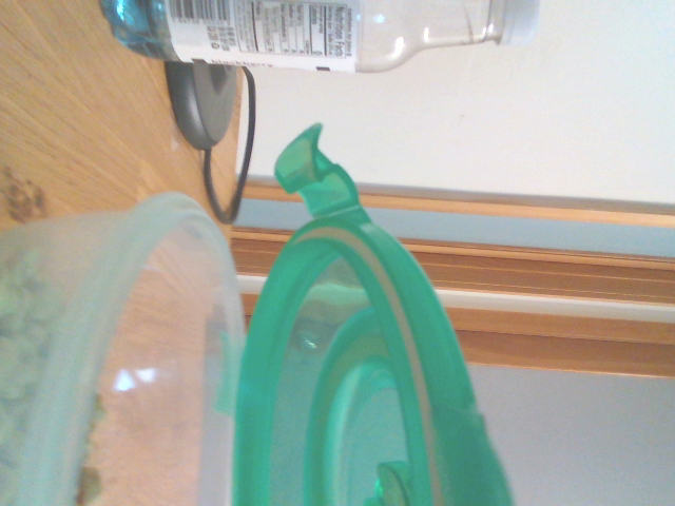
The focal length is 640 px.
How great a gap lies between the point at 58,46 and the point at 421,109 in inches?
20.17

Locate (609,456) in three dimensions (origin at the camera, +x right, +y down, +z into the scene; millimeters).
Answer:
(784, 611, 1877)

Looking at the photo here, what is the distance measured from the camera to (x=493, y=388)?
75.20 inches

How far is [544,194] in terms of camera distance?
0.915 metres

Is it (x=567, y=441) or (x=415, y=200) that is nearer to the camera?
(x=415, y=200)

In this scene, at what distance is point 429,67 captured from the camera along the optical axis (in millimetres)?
656

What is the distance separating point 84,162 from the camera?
289 mm

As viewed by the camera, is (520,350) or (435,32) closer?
(435,32)

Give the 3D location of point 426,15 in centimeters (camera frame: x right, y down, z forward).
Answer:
(4.0, -10.6, 29.4)

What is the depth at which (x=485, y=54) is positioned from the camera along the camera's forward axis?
0.634 metres

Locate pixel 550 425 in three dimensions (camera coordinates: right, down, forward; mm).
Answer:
(619, 524, 1893)

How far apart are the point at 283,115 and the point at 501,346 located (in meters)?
1.369

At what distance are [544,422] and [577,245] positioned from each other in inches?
23.27

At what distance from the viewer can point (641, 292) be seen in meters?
1.726

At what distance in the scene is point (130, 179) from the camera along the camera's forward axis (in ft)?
1.128

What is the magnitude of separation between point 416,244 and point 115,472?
1.354 metres

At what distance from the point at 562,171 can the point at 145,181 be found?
633 mm

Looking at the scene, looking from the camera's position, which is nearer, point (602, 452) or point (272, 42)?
point (272, 42)

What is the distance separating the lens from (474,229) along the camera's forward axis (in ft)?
5.046

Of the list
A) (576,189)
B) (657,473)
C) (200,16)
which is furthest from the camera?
(657,473)

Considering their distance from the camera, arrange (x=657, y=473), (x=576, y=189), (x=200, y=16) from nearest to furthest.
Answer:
(x=200, y=16), (x=576, y=189), (x=657, y=473)

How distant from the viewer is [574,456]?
74.09 inches

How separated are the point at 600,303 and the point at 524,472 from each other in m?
0.545
